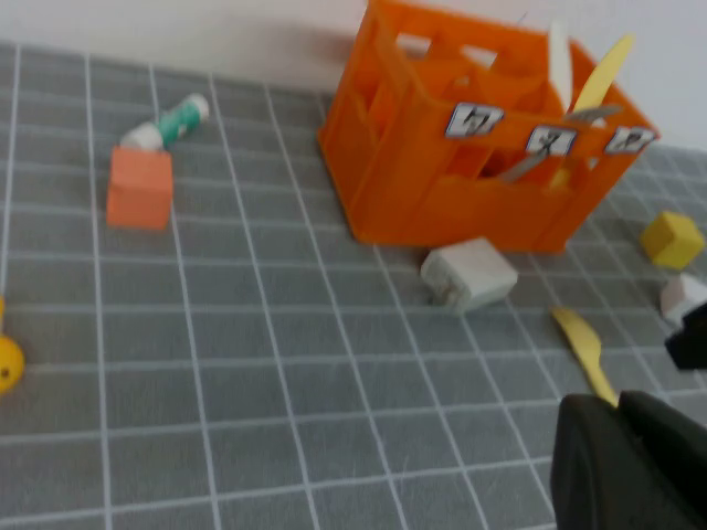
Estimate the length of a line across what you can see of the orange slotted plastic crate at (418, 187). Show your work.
Real size ~ 21.9 cm
Edge pixels: (330, 110), (621, 175)
Apparent size = sqrt((621 - 330)**2 + (175 - 110)**2) = 298 px
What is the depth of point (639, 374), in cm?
48.3
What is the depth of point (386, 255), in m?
0.471
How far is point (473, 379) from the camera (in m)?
0.421
